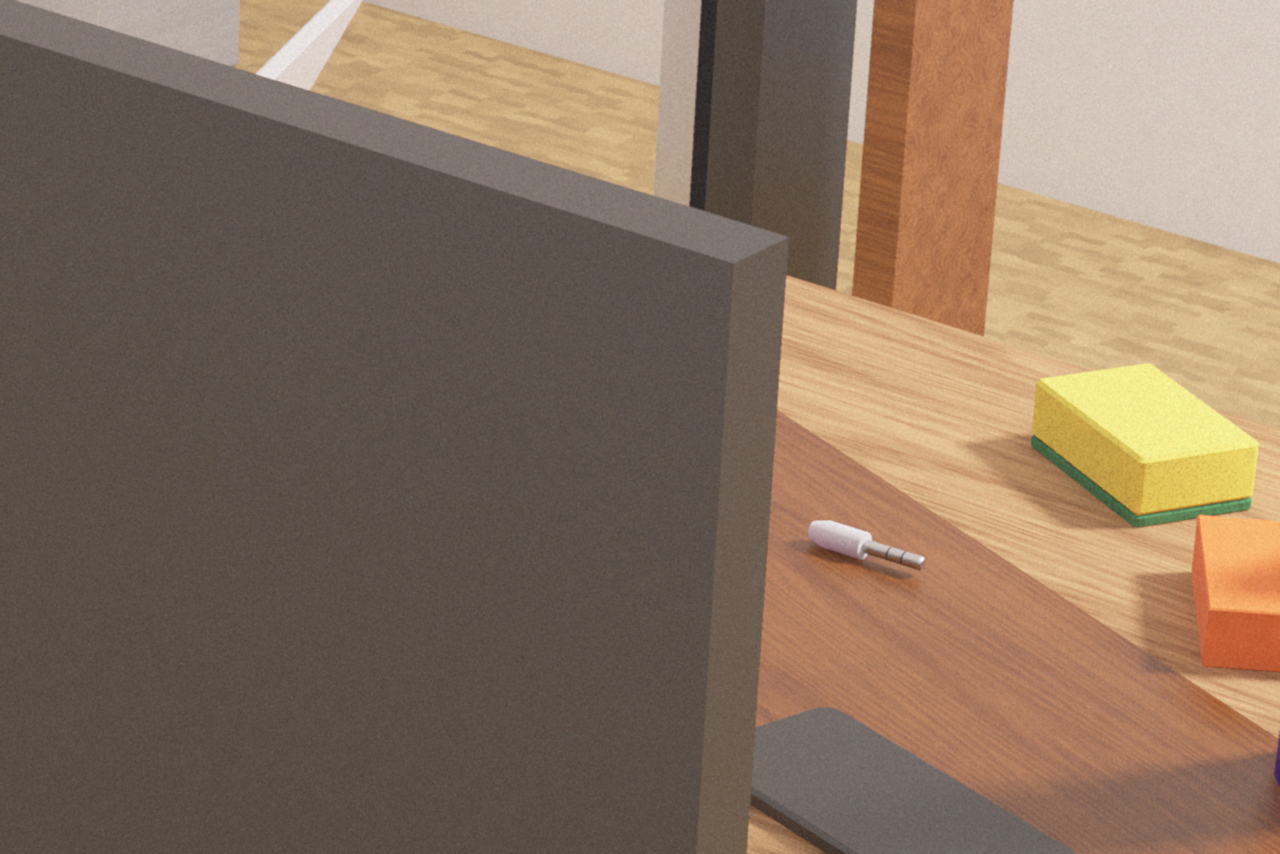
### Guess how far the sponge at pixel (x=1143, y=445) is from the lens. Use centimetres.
204 centimetres.

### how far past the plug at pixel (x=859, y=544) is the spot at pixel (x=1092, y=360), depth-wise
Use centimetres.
257 centimetres.

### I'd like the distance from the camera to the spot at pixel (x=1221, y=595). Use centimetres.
191 centimetres.

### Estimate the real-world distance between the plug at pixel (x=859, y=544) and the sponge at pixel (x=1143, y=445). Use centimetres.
15 centimetres.

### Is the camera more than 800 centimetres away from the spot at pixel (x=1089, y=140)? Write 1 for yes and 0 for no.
0

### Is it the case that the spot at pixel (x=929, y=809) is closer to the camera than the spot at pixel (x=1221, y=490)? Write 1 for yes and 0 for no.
1

